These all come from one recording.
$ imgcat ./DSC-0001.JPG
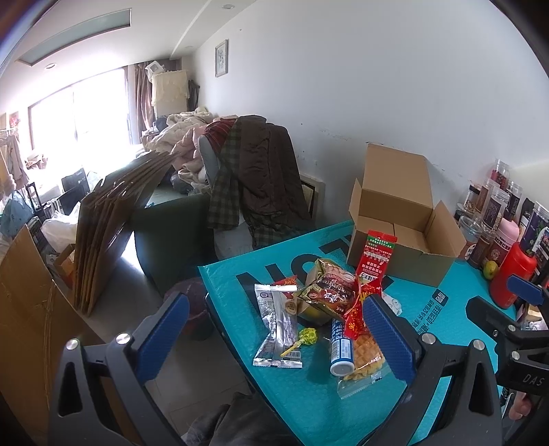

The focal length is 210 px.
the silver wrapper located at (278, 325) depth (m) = 0.27
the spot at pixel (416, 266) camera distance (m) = 0.35
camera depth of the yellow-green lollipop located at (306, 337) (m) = 0.27
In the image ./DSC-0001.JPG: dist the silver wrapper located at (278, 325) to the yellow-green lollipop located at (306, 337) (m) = 0.05
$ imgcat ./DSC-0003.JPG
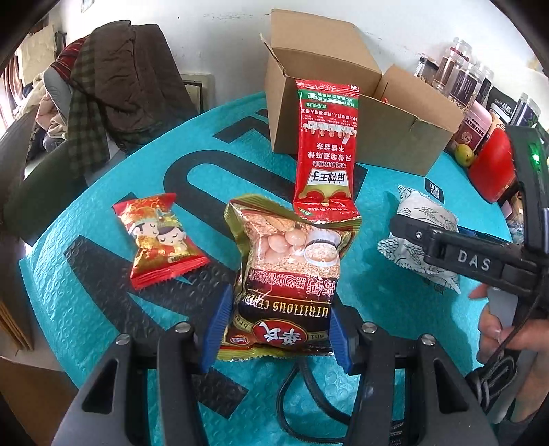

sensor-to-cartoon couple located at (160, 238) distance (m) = 0.12
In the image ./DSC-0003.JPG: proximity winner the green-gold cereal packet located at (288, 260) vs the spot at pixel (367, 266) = green-gold cereal packet located at (288, 260)
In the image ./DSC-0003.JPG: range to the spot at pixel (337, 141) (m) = 0.16
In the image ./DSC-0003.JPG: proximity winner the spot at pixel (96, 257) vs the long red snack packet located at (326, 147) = spot at pixel (96, 257)
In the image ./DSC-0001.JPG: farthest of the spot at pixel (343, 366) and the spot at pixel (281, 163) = spot at pixel (281, 163)
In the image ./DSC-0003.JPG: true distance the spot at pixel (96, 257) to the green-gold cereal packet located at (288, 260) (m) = 0.14
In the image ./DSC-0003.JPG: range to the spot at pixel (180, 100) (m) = 0.61
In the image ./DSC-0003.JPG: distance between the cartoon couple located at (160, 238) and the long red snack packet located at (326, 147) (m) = 0.14
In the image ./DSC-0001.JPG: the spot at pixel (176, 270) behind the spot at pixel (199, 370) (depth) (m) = 0.25
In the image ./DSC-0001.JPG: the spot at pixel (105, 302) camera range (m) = 1.02
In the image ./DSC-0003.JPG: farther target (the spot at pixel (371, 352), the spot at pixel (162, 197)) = spot at pixel (162, 197)
